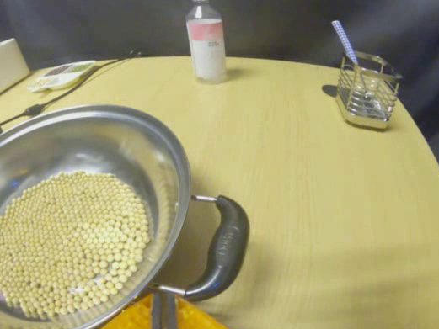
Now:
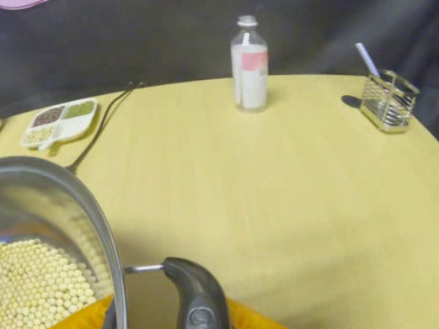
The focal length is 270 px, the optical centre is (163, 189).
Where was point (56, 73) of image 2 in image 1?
[79, 39]
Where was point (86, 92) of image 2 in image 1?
[98, 57]
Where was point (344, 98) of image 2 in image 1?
[324, 87]
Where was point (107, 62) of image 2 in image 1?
[117, 34]
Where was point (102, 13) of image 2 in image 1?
out of view
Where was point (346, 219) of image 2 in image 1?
[203, 181]
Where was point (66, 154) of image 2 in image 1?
[49, 99]
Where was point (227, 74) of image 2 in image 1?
hidden
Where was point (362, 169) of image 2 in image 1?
[275, 145]
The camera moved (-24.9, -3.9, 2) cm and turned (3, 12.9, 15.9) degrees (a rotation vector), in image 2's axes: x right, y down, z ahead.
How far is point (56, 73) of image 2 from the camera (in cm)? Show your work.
Match in image 1: (79, 39)
Lens distortion: too large to triangulate
Estimated depth ≈ 57.3 cm
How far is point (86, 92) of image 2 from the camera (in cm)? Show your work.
Match in image 1: (98, 57)
Lens distortion: too large to triangulate
Estimated depth ≈ 62.4 cm
